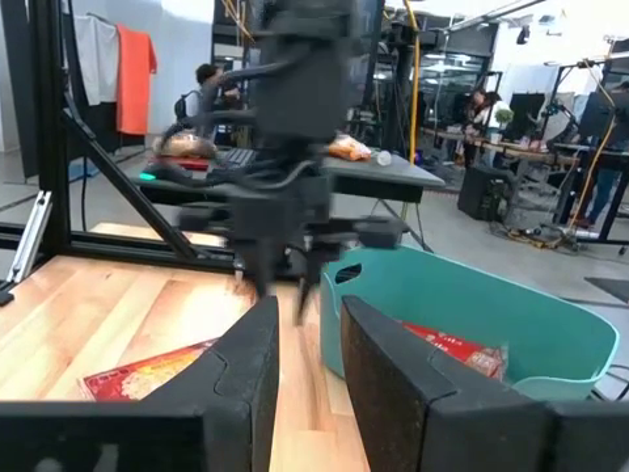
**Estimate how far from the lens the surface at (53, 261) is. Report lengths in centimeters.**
64.1 centimetres

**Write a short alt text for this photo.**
Robot gripper view of a busy workshop

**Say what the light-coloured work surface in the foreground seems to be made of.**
Wood

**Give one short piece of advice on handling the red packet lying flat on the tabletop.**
Grip it gently by an edge so the packaging doesn't get crushed or torn.

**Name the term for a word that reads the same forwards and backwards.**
A palindrome

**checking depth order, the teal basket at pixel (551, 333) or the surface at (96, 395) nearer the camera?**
the surface at (96, 395)

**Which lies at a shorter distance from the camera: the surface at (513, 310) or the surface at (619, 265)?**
the surface at (513, 310)

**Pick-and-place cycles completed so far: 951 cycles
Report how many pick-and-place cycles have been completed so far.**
951 pick-and-place cycles have been completed so far.

